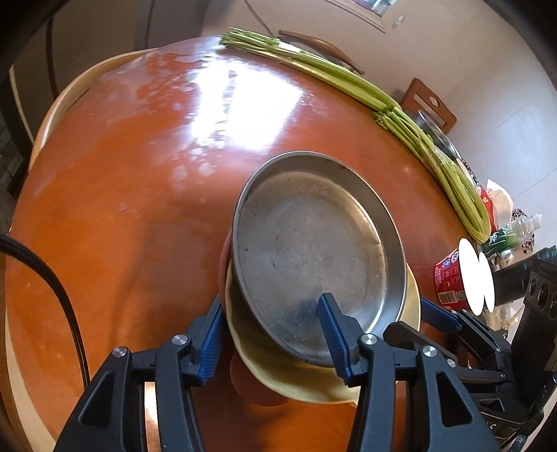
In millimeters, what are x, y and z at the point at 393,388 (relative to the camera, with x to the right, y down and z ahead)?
(37, 46, 48)

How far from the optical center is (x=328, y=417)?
0.12 metres

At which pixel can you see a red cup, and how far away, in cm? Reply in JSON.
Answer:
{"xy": [449, 278], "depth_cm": 20.1}

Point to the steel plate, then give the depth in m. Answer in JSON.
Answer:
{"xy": [310, 257], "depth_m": 0.138}

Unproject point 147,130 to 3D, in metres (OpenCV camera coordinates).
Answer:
(-0.123, -0.108, 0.155)

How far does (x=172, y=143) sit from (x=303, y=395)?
0.689 ft

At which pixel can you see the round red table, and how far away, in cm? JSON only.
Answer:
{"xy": [122, 209], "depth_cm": 12.5}

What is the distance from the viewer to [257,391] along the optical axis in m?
0.11

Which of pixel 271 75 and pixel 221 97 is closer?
pixel 221 97

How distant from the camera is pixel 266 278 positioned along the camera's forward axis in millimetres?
120

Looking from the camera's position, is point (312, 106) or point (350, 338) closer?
point (350, 338)

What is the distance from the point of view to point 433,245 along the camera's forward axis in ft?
0.85

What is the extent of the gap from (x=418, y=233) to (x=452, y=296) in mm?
101

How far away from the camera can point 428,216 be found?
28.8cm

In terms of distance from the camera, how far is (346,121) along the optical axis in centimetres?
29.2

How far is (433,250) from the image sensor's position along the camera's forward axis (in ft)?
0.84

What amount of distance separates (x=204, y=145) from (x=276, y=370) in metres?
0.18

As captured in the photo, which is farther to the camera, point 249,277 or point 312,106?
point 312,106

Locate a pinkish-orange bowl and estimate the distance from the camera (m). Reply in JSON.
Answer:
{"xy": [258, 389], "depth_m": 0.113}

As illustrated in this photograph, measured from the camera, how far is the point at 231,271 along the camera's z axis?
0.343 ft

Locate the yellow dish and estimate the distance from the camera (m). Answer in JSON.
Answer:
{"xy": [279, 369], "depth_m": 0.096}

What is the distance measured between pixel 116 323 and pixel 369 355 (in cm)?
14.0
